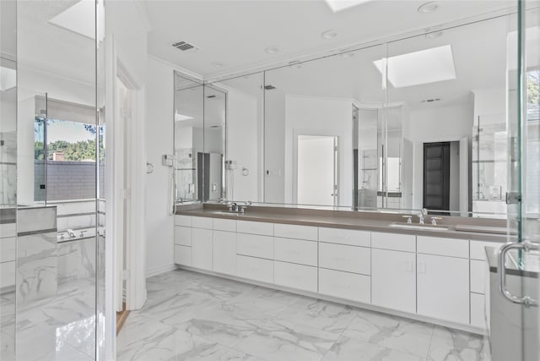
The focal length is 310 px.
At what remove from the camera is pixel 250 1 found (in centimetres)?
257

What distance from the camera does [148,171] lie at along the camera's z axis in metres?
3.61

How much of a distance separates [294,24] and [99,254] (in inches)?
103

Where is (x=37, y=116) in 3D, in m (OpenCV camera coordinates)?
(-0.70, -0.19, 0.92)

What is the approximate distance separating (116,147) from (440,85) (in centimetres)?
293

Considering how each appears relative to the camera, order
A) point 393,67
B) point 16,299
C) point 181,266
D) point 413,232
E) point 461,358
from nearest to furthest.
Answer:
point 16,299
point 461,358
point 413,232
point 393,67
point 181,266

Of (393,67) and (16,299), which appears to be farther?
(393,67)

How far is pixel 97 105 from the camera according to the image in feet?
4.10

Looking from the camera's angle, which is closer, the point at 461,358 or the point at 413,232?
the point at 461,358

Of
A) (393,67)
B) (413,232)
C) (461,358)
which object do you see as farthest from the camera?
(393,67)

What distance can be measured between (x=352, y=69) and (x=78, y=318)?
317 cm

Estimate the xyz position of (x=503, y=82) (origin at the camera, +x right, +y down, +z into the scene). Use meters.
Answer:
(1.92, -0.80, 2.51)

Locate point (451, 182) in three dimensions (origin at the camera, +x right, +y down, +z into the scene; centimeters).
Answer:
(161, 1, 271)

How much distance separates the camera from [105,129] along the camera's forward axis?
149 centimetres

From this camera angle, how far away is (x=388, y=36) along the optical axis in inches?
119

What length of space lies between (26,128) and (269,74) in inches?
127

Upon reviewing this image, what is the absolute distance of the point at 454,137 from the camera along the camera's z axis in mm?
2689

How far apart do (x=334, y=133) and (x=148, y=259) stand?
2628 mm

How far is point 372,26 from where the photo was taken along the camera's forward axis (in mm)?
2904

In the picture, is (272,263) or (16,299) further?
(272,263)

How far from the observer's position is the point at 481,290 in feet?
7.38

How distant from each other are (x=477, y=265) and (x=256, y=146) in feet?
8.48

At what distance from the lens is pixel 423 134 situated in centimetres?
283
